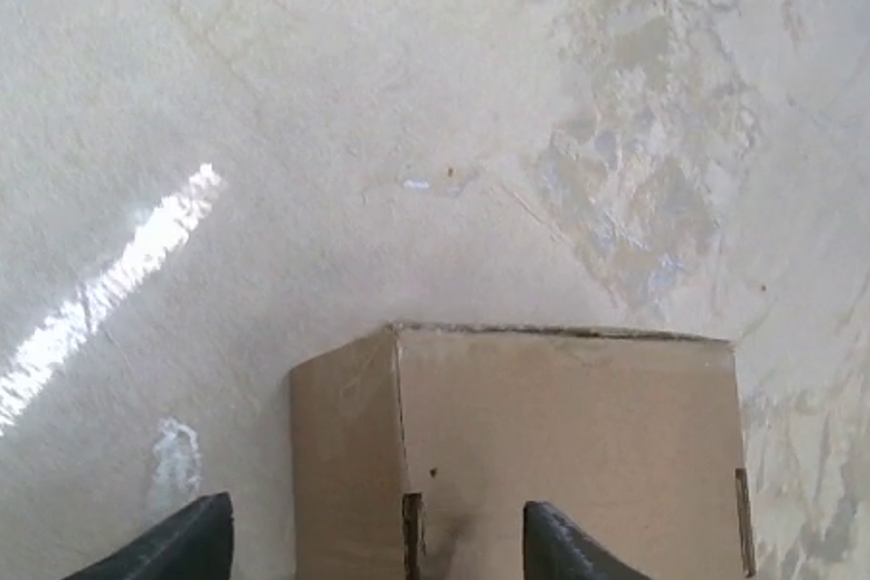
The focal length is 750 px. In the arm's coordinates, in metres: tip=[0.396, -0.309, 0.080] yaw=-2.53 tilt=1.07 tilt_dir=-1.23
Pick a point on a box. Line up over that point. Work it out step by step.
Box: pixel (432, 428)
Spot straight below the gripper: (276, 515)
Gap right in the picture: about 0.015 m
Gap up in the picture: about 0.019 m
Picture right, in the arm's axes = (cos(yaw), sin(yaw)) = (cos(-2.53), sin(-2.53)) = (-0.819, -0.574)
Picture up, in the arm's axes = (-sin(yaw), cos(yaw)) = (0.574, -0.819)
Move = gap right * picture right + gap up * picture up = 0.015 * (-0.819, -0.574) + 0.019 * (0.574, -0.819) = (-0.001, -0.024) m
New position = tip + move = (0.396, -0.309) + (-0.001, -0.024) = (0.395, -0.333) m
Distance to move = sqrt((-0.001)^2 + (-0.024)^2) = 0.024 m
Lined up before moving (within 0.02 m)? 0.024 >= 0.02, so no
